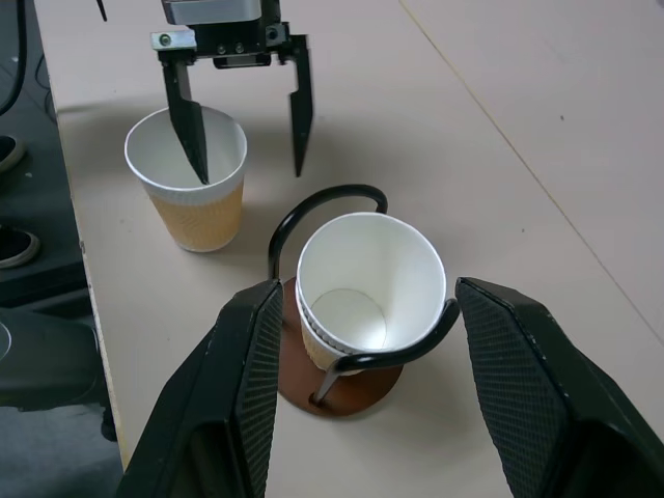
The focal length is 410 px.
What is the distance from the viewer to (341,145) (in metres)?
0.384

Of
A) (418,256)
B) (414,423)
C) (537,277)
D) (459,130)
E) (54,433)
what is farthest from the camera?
(54,433)

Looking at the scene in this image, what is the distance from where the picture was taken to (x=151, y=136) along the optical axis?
0.265 meters

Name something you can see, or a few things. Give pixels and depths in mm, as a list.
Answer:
- paper cup (364, 291): 305 mm

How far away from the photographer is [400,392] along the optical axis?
0.940 ft

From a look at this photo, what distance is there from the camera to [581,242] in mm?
375

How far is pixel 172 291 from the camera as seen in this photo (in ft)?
0.994

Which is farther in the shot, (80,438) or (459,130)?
(80,438)

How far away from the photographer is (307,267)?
0.230 metres

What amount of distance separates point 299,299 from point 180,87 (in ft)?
0.459

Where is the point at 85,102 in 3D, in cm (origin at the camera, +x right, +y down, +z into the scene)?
(-22.5, -13.7, 37.7)

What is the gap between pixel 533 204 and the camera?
389 millimetres

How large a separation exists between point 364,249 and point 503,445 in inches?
6.94

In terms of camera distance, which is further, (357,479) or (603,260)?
(603,260)

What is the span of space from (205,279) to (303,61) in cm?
16.9

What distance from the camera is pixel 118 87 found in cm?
39.0

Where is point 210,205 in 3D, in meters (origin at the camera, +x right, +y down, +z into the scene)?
(-0.073, -0.027, 0.255)

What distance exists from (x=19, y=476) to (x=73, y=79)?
838 mm
